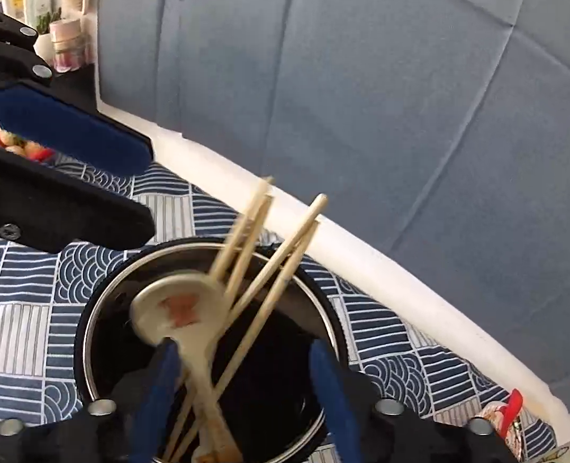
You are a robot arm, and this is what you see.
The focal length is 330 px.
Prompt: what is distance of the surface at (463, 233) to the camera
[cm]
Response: 31.5

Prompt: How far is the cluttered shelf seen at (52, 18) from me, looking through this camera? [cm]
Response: 40.2

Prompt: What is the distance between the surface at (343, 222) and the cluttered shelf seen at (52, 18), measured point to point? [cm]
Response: 64.5

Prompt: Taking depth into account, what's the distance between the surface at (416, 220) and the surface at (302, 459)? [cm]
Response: 30.0

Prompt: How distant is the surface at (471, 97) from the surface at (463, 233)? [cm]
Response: 14.3

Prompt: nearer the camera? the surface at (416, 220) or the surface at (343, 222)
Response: surface at (416, 220)

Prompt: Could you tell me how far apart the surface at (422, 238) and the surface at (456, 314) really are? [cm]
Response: 11.6

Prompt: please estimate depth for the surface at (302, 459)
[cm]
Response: 9.1

